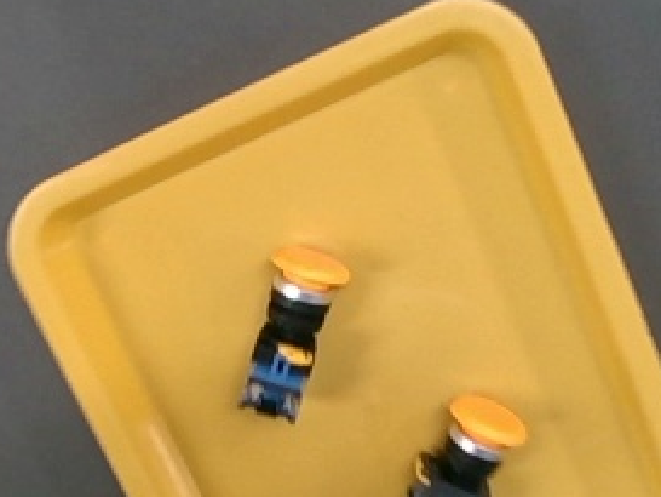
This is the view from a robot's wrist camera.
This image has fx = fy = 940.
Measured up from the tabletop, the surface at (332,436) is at 0.0 cm.
